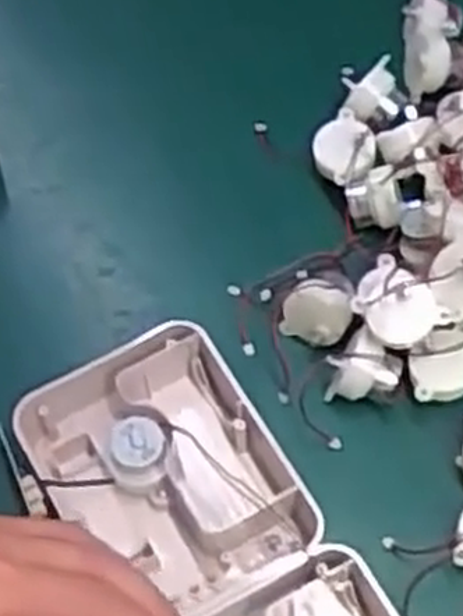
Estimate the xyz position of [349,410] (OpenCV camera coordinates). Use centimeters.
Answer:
(5.7, 5.0, 52.4)

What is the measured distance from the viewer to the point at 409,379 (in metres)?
0.508

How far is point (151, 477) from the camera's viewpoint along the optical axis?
0.488m

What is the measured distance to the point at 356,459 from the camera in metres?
0.517

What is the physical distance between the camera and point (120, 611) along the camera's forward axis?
0.357 metres

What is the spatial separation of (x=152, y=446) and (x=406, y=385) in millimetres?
124

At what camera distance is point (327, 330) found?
20.89 inches

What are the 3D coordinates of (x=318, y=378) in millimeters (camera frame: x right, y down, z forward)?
(42, 34, 521)

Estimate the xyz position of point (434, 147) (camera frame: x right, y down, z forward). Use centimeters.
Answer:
(10.6, -8.4, 57.7)

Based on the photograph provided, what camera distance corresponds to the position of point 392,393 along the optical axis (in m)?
0.515

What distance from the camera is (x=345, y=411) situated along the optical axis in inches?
20.65

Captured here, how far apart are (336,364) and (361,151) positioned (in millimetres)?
117

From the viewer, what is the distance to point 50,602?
35.0 centimetres

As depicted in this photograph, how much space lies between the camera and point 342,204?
57.2 centimetres

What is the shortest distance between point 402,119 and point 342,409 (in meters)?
0.165
